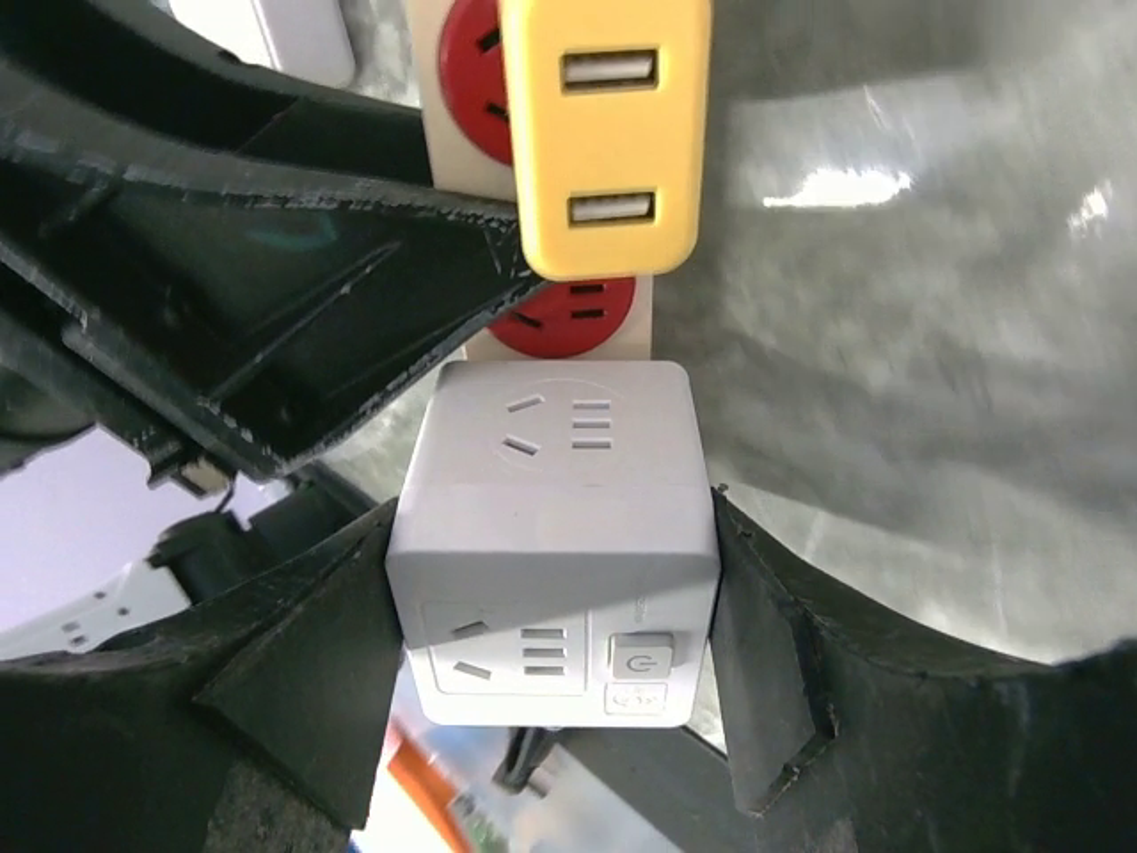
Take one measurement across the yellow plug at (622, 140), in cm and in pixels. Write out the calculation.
Physical size ~ 2.8 cm
Endpoints: (512, 140), (702, 140)
Size in pixels = 702 - 512 = 190 px
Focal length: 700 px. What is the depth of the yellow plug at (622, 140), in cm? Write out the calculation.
Distance = focal length * physical size / size in pixels = 700 * 2.8 / 190 = 10.3 cm
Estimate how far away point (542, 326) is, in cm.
16.1
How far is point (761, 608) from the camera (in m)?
0.094
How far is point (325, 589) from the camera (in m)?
0.097
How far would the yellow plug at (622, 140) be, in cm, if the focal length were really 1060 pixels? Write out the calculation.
Distance = focal length * physical size / size in pixels = 1060 * 2.8 / 190 = 15.6 cm
